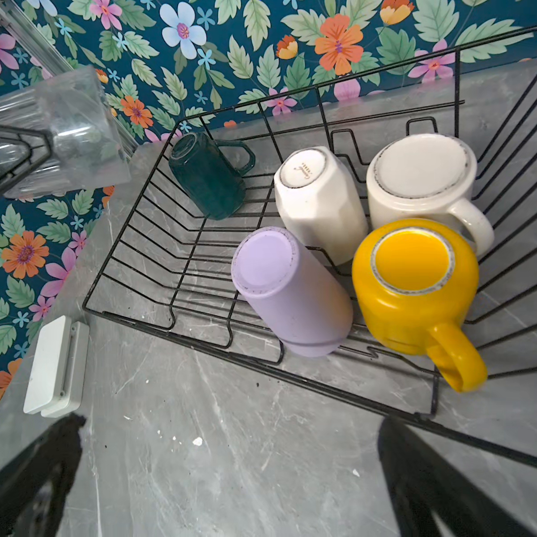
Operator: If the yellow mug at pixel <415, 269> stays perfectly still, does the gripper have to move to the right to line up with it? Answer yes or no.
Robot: Yes.
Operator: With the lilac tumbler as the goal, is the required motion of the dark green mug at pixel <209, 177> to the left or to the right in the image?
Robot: Right.
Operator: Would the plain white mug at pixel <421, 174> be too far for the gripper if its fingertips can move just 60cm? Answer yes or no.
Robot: No.
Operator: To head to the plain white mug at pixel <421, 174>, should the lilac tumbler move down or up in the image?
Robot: Up.
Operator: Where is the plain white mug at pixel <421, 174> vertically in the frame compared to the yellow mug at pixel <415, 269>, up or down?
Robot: Up.
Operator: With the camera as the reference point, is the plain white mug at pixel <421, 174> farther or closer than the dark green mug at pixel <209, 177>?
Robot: Closer.
